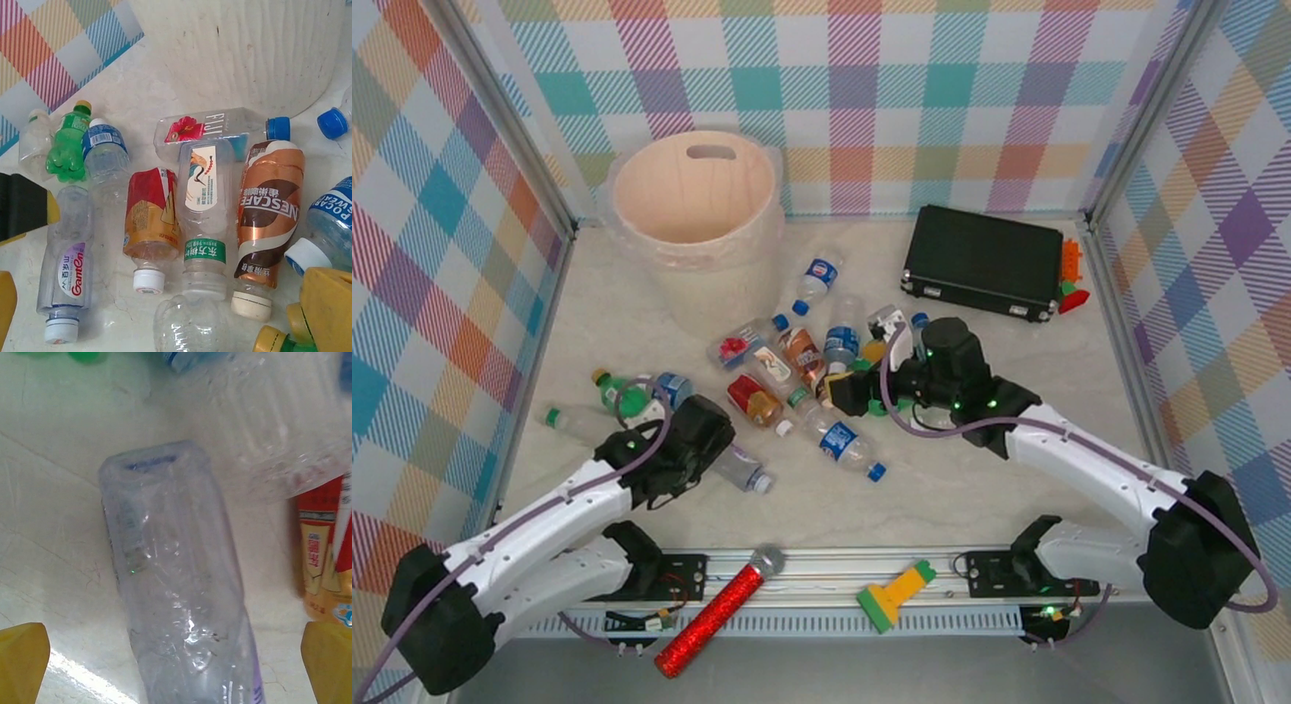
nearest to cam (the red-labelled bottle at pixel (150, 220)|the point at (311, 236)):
The point at (311, 236).
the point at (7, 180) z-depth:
9.9in.
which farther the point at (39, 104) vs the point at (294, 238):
The point at (39, 104).
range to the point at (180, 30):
11.3in.
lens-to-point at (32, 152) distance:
17.4in.
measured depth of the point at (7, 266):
15.5in.
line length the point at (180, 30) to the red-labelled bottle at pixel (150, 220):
7.6in.
